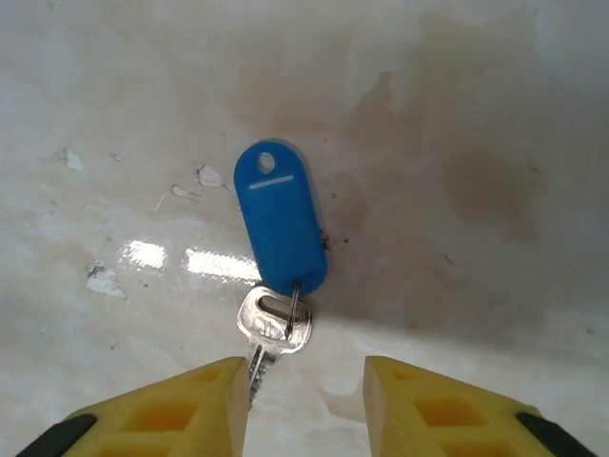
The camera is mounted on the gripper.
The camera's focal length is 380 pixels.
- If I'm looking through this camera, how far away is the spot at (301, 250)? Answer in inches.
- Somewhere near 4.5 in.
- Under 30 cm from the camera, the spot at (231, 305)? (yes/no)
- yes
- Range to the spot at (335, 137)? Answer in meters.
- Roughly 0.108 m.
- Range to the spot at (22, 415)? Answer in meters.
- It's roughly 0.157 m from the lens.
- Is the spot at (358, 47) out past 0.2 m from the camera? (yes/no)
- no
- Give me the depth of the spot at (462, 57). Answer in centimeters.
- Depth: 9.8 cm.
